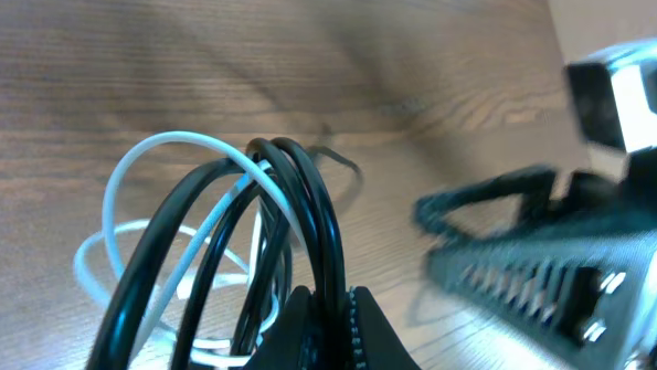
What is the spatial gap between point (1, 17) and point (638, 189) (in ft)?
1.353

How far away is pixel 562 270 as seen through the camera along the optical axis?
0.129 m

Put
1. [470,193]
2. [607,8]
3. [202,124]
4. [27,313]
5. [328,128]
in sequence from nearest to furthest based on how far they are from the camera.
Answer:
[470,193]
[27,313]
[202,124]
[328,128]
[607,8]

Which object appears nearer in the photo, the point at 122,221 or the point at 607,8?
the point at 122,221

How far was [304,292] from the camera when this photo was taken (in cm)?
8.8

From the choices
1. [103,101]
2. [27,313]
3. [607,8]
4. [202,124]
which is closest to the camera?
[27,313]

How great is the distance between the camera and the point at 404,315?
0.423 meters

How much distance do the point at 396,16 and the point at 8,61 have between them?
426 mm

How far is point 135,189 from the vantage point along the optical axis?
29.6 cm

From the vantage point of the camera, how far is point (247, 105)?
358 mm

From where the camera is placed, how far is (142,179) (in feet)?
0.986

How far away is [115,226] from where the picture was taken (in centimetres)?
28.5

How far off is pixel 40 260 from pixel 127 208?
0.215ft

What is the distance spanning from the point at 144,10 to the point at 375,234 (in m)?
0.323

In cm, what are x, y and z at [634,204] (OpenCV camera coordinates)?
(12.5, 0.8, 14.3)

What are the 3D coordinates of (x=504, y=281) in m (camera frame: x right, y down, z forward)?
(0.068, 0.037, 0.138)

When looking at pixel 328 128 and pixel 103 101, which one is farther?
pixel 328 128

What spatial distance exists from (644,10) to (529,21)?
0.185 metres

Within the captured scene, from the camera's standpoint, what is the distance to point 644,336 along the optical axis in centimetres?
11.9

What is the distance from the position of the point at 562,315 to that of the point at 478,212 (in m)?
0.407

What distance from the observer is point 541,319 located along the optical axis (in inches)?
5.34

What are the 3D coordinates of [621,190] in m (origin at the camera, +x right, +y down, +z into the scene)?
(0.131, 0.002, 0.157)

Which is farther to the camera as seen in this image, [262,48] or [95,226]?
[262,48]
